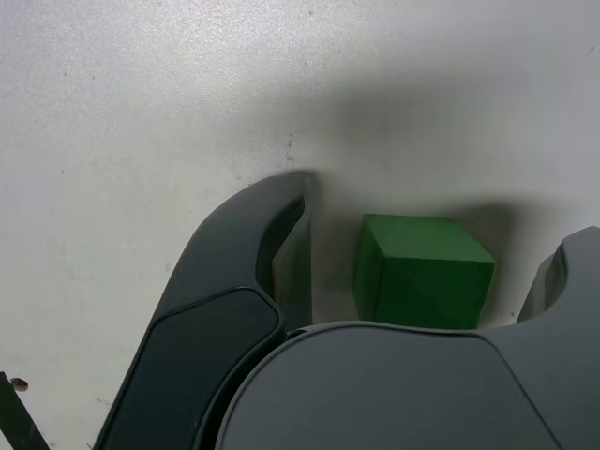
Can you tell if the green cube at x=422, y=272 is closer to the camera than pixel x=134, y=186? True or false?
true
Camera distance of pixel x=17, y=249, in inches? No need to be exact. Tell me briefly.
Pixel x=17, y=249 lies at roughly 6 in from the camera.
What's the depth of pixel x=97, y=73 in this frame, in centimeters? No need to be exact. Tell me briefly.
Measured from the camera, pixel x=97, y=73 is 13 cm away.
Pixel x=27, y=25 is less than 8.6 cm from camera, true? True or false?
false
